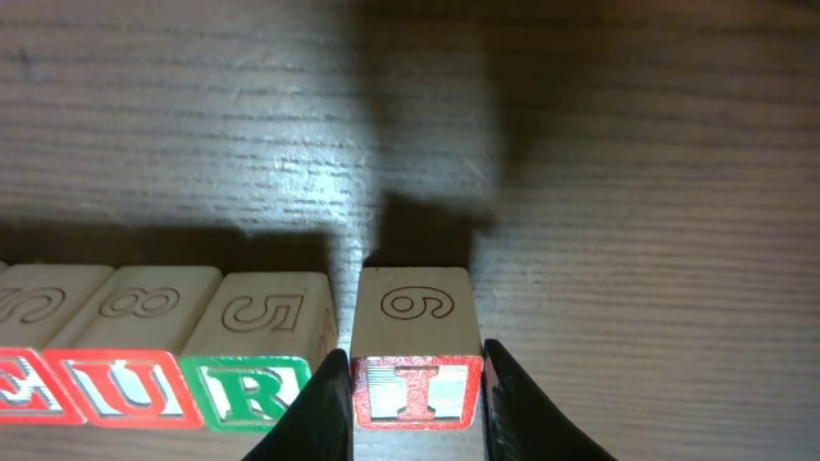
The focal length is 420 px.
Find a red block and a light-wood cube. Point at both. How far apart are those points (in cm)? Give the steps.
Red block: pixel (126, 386), depth: about 9.8 cm
Light-wood cube: pixel (417, 337), depth: about 9.4 cm
Gap across the image: about 7.0 cm
Depth gap = 9.8 - 9.4 = 0.4 cm
Total distance = sqrt(gap across the image^2 + depth gap^2) = sqrt(7.0^2 + 0.4^2) = 7.0 cm
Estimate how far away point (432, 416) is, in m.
0.100
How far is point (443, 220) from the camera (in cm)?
10.8
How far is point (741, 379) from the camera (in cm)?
13.9
